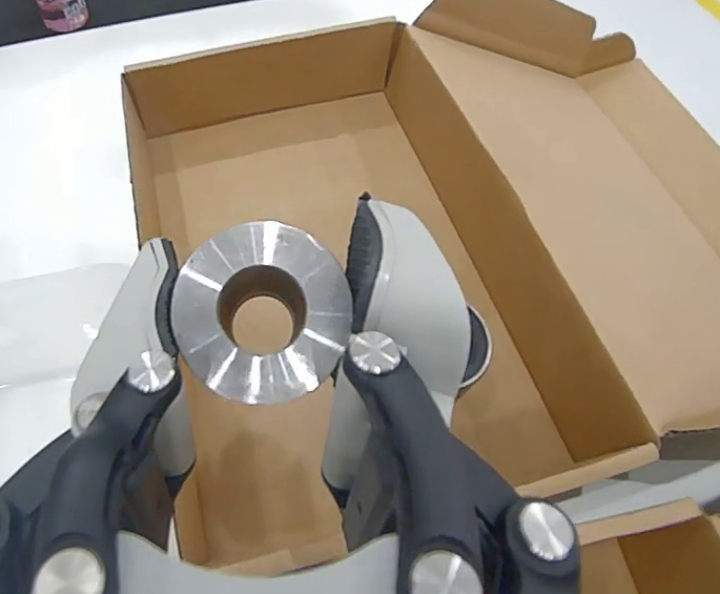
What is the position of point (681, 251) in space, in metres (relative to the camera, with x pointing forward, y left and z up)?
(0.376, -0.224, 0.032)

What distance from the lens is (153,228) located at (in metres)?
0.308

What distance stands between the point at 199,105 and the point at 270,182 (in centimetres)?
8.5

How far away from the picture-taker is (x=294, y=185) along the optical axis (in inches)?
14.41

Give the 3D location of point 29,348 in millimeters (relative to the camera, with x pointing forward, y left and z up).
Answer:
(257, 183, -30)

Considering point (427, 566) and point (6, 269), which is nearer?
point (427, 566)

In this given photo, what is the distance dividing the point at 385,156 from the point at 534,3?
0.578ft

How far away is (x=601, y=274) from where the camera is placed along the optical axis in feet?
0.953

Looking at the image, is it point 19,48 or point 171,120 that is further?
point 19,48

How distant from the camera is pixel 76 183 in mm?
355

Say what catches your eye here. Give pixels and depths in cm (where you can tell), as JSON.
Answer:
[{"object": "metal ring", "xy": [261, 248]}, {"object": "open cardboard box", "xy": [258, 181], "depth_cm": 36.5}]

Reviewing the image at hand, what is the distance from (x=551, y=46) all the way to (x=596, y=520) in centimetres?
37.9

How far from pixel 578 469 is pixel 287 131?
29.7cm

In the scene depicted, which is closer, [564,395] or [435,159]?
[564,395]

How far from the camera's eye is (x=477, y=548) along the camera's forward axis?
69 mm

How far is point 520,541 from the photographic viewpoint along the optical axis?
0.248 ft

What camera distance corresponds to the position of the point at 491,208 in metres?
0.321

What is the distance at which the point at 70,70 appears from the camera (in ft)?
1.336
